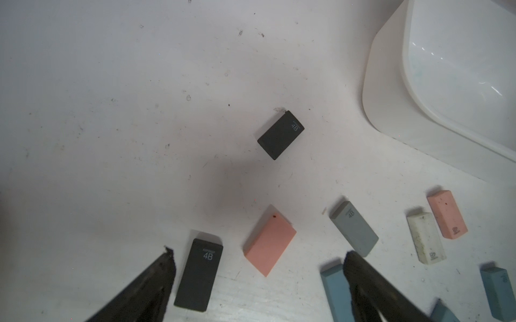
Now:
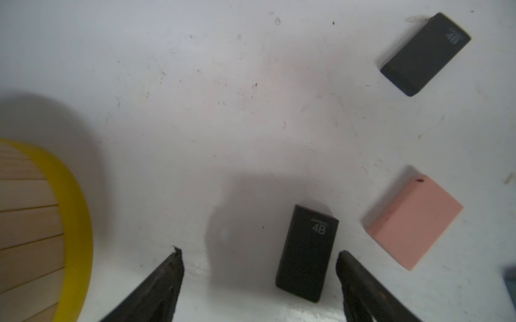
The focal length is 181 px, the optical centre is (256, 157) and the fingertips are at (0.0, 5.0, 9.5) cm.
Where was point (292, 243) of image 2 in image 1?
[188, 269]
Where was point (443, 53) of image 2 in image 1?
[290, 135]
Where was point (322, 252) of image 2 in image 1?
[210, 273]
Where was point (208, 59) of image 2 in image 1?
[128, 121]
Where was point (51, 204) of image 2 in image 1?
out of view
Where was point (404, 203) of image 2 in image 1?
[264, 232]
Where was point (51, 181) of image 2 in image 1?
out of view
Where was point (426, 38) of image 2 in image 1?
[281, 125]
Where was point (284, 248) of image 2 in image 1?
[182, 274]
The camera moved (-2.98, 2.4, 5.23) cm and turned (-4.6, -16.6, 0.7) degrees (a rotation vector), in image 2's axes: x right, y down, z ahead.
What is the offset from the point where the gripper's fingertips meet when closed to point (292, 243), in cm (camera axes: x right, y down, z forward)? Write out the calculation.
In image 1: (188, 269)
Lens distortion: small
Without the rotation = (188, 269) rotated by (4.6, 16.6, -0.7) degrees = (246, 244)
Shift in x = 246 - 292 = -46 px
Pixels from centre = 246 - 256 = -10 px
Depth = (focal length · move right - pixels from centre · move ahead) / shift = (181 · (-2.98) - (-10) · 5.23) / (-46) = (-539.38 - (-52.3)) / (-46) = -487.08 / (-46) = 10.6 cm
Right of the camera ≈ 2.1 cm
Down from the camera ≈ 4.7 cm
From the fingertips = (right, down, depth) - fingertips = (2.1, 4.7, 10.6) - (0.0, 5.0, 9.5) = (2.1, -0.3, 1.1) cm
Between the fingers? maybe
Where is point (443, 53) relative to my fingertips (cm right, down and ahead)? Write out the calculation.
In image 1: (290, 135)
Lens distortion: small
Without the rotation = (290, 135) rotated by (4.6, 16.6, -0.7) degrees = (350, 116)
Shift in x = 350 - 443 = -93 px
Pixels from centre = 350 - 256 = 94 px
Depth = (focal length · move right - pixels from centre · move ahead) / shift = (181 · (-2.98) - 94 · 5.23) / (-93) = (-539.38 - 491.62) / (-93) = -1031 / (-93) = 11.1 cm
Right of the camera ≈ 11.5 cm
Down from the camera ≈ -6.0 cm
From the fingertips = (right, down, depth) - fingertips = (11.5, -6.0, 11.1) - (0.0, 5.0, 9.5) = (11.5, -11.0, 1.6) cm
Between the fingers? no
